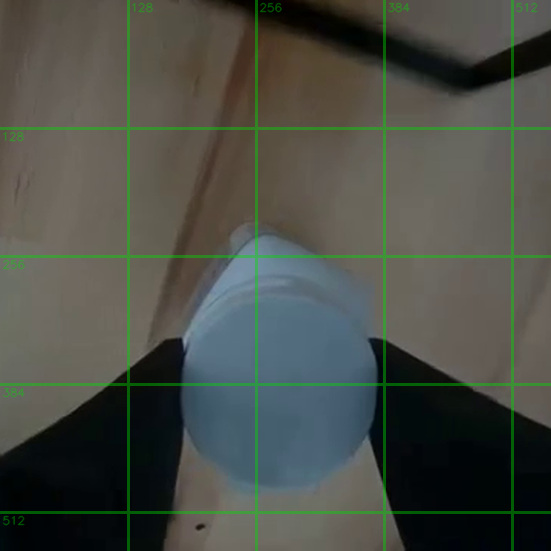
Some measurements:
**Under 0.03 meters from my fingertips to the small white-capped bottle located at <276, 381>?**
Yep.

